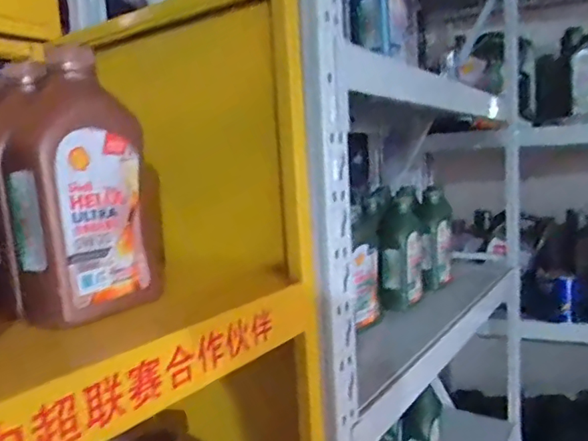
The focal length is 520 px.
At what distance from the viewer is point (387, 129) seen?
154.9cm

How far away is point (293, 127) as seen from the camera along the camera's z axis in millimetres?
501

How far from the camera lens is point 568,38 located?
5.101 ft

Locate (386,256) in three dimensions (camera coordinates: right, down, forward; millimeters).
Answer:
(181, 70, 1040)

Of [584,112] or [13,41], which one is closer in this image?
[13,41]

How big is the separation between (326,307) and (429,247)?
25.93 inches

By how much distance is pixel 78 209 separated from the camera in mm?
396

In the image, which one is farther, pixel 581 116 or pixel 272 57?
pixel 581 116

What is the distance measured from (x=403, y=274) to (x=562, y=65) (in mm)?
1061

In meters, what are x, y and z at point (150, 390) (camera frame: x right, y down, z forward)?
(-0.096, 0.113, 0.343)

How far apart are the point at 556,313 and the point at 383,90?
0.856 metres

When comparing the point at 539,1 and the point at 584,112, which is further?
the point at 539,1

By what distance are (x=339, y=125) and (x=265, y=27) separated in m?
0.121

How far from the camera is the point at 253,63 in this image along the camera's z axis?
51.3 centimetres

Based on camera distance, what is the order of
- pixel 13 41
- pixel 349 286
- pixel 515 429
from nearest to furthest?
1. pixel 349 286
2. pixel 13 41
3. pixel 515 429

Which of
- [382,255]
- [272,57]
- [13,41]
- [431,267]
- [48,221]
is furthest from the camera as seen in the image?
[431,267]

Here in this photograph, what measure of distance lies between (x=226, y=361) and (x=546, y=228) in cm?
164.9

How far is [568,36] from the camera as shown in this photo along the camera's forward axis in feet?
5.119

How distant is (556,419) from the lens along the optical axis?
184.6 centimetres

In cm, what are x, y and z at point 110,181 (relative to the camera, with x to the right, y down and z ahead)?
(-15.1, -3.2, 42.3)

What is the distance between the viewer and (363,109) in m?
1.510

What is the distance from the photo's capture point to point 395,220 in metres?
1.048
